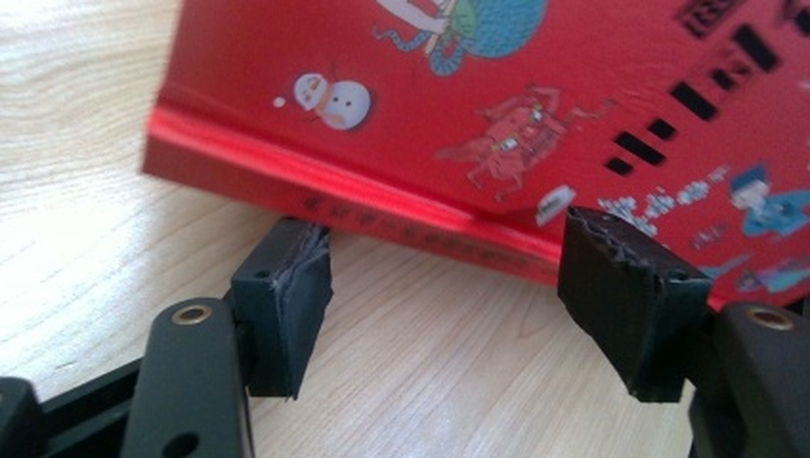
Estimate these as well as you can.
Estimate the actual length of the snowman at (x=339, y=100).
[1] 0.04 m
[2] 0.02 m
2
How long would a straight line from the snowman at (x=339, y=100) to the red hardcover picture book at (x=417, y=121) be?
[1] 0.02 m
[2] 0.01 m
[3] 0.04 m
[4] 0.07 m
1
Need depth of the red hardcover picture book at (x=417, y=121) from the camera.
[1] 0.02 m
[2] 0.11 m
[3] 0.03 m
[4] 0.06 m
2
